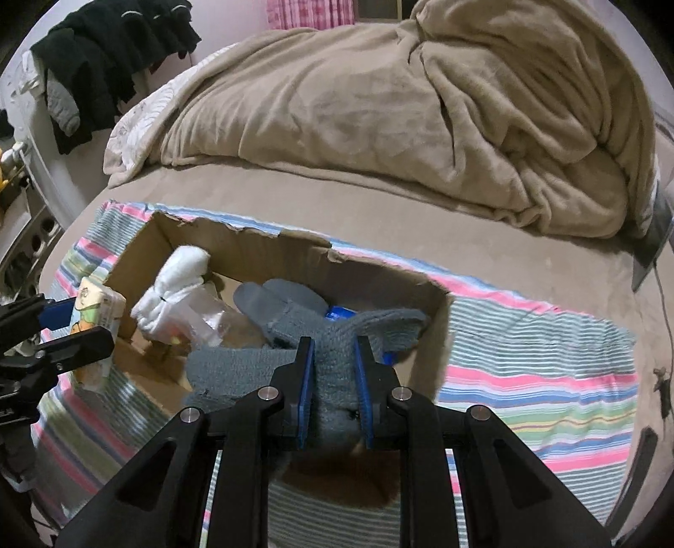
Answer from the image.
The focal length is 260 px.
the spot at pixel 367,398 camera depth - 0.08 meters
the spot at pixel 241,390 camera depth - 0.11 meters
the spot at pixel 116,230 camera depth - 0.29 meters
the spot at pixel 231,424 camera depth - 0.06 meters
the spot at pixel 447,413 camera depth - 0.07 meters
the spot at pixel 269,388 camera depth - 0.08 meters
